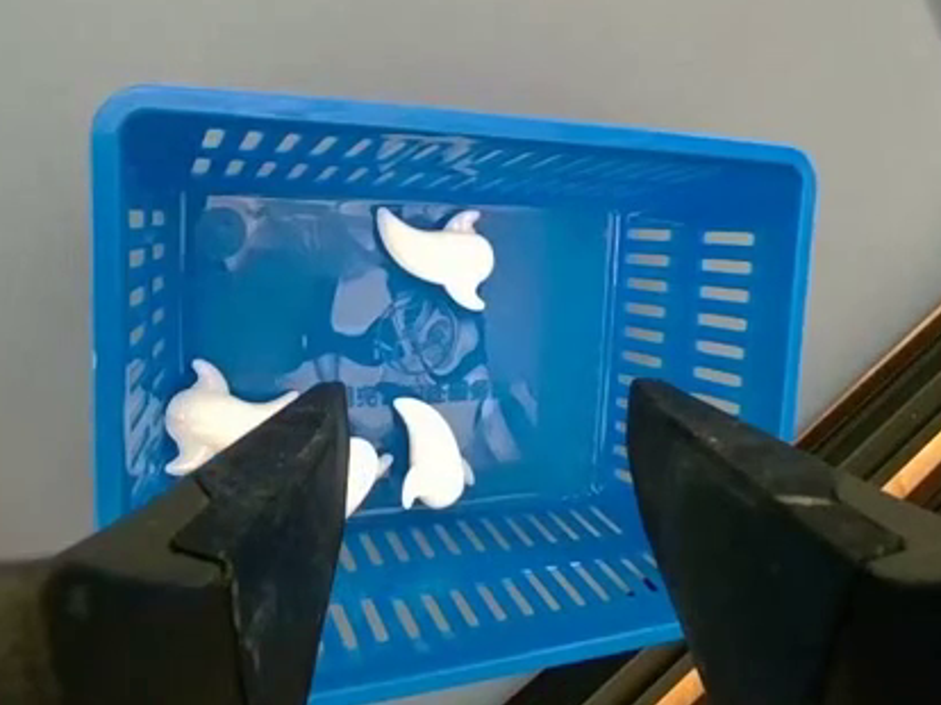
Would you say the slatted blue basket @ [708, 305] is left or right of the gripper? right
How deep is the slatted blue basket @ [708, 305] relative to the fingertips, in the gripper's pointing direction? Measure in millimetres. 84
